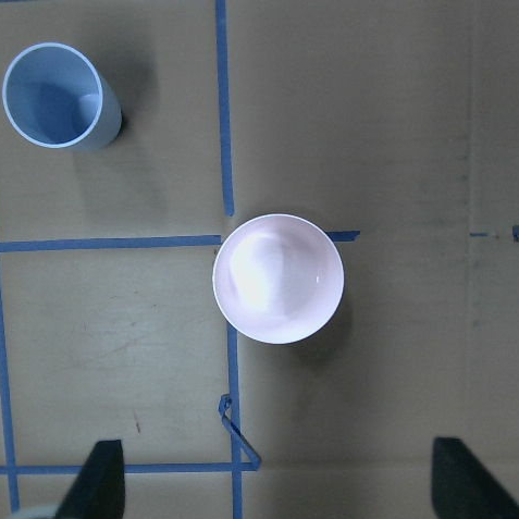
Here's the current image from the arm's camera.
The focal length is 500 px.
Aligning the claw with the cup at pixel <60, 103> in the tool frame takes 18.1 cm to the left and 17.2 cm up.
Ignoring sideways offset, the cup at pixel <60, 103> is ahead of the fingertips along the gripper's pointing direction by 32.9 cm.
